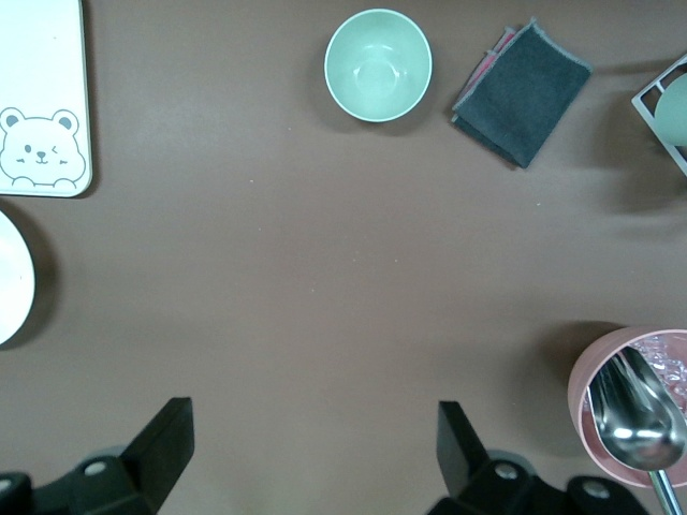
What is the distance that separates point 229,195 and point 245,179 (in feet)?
0.101

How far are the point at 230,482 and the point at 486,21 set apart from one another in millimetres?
725

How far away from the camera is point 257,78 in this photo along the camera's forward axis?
525mm

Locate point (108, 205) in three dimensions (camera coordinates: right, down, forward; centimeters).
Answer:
(-32.1, -7.3, 55.8)

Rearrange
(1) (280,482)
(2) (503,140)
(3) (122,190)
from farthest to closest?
(1) (280,482)
(3) (122,190)
(2) (503,140)

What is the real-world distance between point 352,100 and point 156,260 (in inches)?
13.30

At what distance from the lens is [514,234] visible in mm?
546

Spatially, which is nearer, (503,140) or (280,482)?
(503,140)

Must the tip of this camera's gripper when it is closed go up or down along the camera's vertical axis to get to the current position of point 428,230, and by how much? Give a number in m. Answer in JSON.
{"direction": "up", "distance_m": 0.098}

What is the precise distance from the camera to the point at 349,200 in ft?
1.791

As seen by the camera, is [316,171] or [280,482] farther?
[280,482]

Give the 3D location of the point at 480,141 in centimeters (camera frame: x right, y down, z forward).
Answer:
(16.9, -14.9, 52.1)

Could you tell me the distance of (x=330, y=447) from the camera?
1.981 feet

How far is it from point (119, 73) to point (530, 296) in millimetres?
614

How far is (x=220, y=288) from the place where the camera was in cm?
57.1

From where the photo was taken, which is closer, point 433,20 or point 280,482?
point 433,20

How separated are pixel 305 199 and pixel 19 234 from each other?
1.234 feet

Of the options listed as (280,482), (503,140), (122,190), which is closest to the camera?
(503,140)

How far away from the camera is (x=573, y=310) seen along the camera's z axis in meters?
0.559

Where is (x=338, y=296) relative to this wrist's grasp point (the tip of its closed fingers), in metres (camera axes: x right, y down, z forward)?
(0.001, -0.009, 0.403)

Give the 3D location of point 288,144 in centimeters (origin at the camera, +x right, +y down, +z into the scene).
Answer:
(-7.5, -14.9, 53.7)

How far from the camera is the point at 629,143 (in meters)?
0.522

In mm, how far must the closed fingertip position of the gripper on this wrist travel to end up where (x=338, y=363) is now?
427

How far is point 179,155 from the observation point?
54.4cm

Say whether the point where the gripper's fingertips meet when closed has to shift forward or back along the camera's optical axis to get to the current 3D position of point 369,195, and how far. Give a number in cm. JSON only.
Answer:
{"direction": "forward", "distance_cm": 38.0}

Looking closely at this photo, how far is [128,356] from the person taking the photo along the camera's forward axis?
0.592 metres

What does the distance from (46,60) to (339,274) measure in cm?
46.6
